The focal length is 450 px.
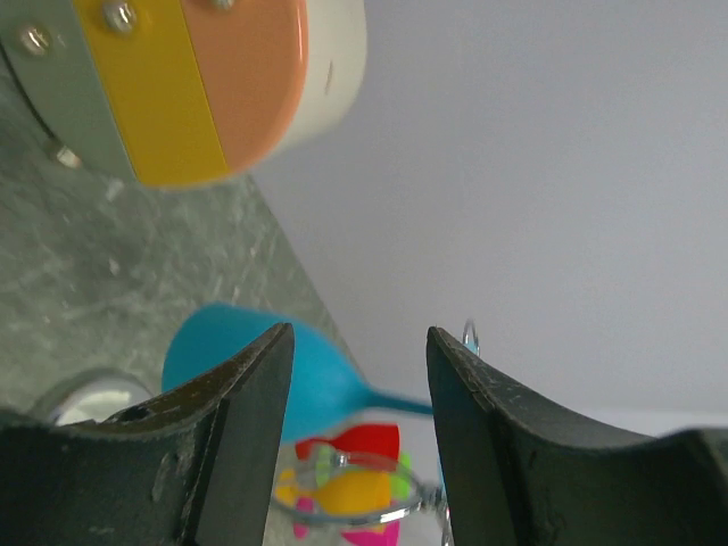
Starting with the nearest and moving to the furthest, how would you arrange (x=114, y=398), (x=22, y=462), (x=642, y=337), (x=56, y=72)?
(x=22, y=462) → (x=56, y=72) → (x=114, y=398) → (x=642, y=337)

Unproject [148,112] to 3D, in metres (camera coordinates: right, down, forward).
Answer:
(-0.155, -0.118, 0.317)

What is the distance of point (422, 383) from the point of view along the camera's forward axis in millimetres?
1097

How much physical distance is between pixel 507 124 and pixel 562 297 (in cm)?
34.8

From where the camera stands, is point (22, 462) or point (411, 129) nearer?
point (22, 462)

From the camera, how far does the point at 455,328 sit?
88.1 cm

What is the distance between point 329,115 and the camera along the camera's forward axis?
38.6 centimetres

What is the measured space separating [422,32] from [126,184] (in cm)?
34.6

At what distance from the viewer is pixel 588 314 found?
2.511 feet

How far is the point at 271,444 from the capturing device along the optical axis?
119 millimetres

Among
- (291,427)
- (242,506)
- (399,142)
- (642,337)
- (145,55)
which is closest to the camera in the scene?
(242,506)

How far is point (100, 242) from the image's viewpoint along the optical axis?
415mm

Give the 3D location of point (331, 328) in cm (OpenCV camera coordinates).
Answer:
(-6.7, 11.1, 94.6)

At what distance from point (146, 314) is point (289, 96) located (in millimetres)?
296

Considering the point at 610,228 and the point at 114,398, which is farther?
the point at 610,228

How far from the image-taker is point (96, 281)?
408mm

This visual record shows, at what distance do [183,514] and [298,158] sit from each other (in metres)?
0.60

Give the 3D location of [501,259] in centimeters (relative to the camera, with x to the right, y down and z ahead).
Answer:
(22.0, -2.5, 70.8)

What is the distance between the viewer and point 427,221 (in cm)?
67.8

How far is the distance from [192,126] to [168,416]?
11.21 inches

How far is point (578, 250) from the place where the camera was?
659 millimetres

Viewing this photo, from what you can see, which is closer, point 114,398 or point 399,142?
point 114,398

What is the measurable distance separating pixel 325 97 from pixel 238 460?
0.31 m
